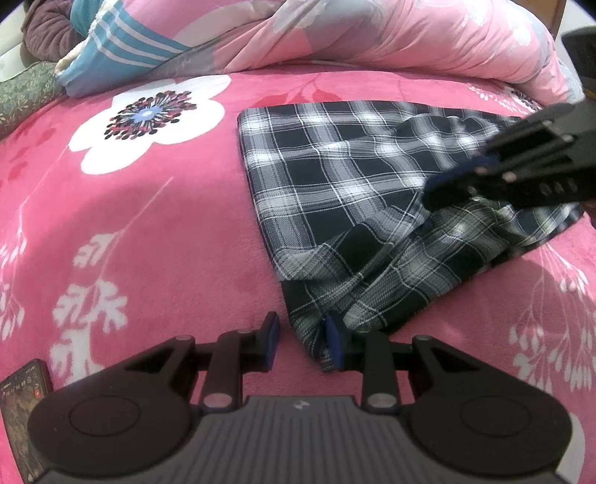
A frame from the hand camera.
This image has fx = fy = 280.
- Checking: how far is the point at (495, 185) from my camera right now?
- The point at (495, 185) sits about 4.9 in away.
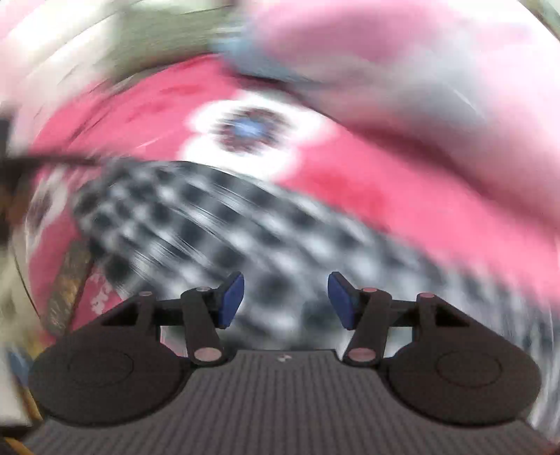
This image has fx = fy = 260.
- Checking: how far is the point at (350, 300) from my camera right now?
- The point at (350, 300) sits about 4.0 in away.
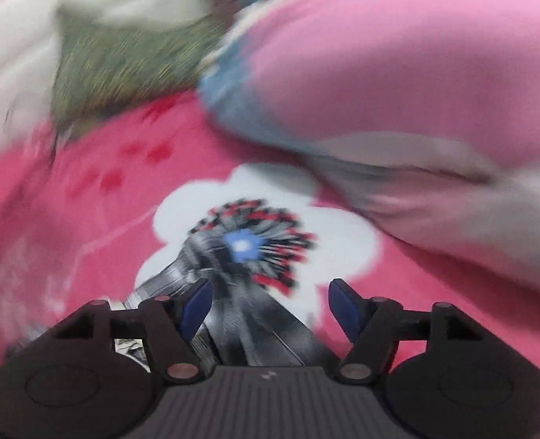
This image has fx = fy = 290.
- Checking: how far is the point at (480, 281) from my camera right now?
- The point at (480, 281) sits about 8.6 in away.
